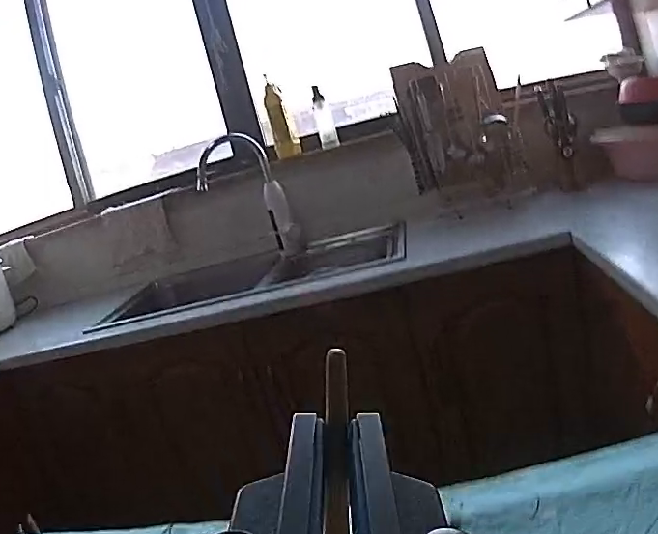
camera range to point (322, 19): 1.79 m.
depth reading for point (169, 33): 1.86 m.
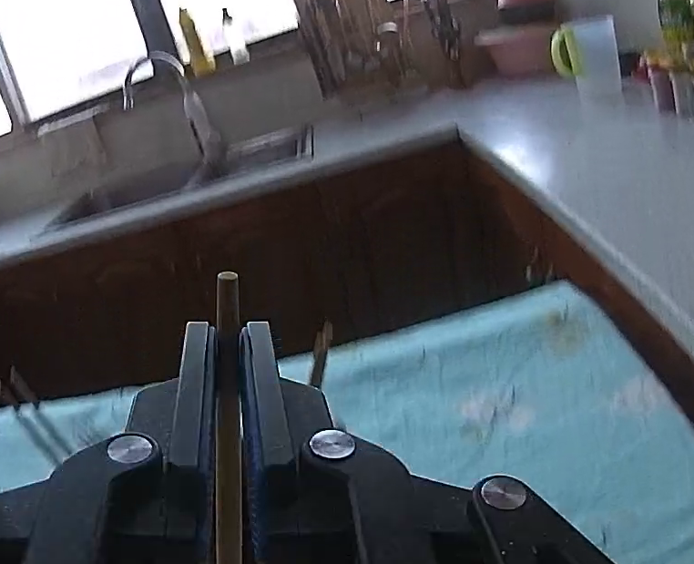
camera range to point (9, 287): 1.34 m.
depth reading for point (464, 137): 1.16 m.
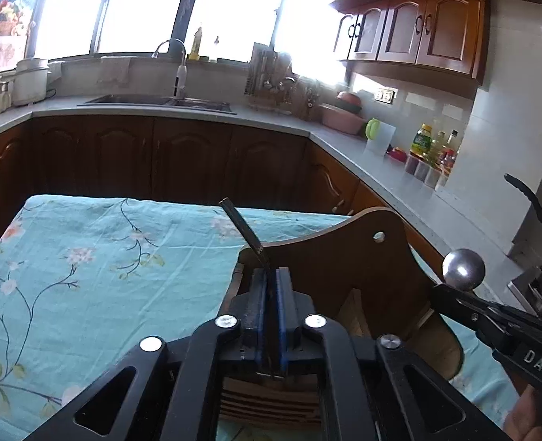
camera range to point (465, 245): 0.44 m.
depth reading for point (236, 156): 1.08 m.
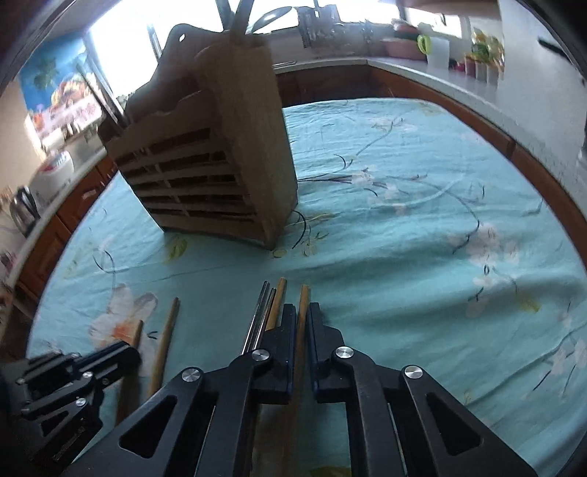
camera range to point (192, 307): 0.15 m.
depth reading for point (272, 148): 0.14 m.
